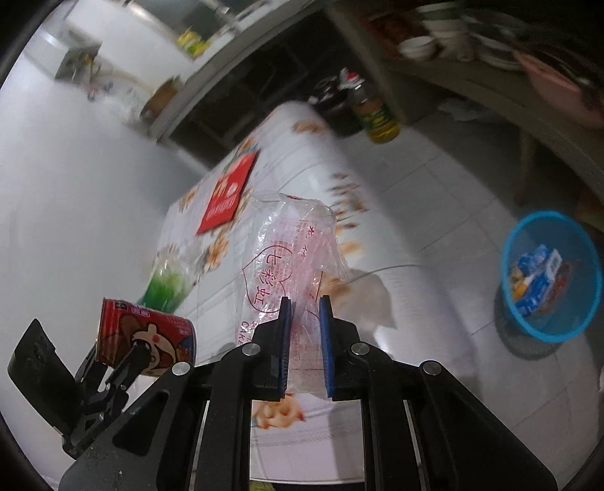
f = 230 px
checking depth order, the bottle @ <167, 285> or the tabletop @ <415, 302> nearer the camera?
tabletop
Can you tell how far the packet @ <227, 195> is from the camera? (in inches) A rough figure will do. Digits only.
18
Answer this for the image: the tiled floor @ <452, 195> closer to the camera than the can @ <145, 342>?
nope
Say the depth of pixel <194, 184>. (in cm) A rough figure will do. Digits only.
106
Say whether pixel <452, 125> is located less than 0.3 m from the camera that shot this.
nope
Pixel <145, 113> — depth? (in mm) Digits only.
856
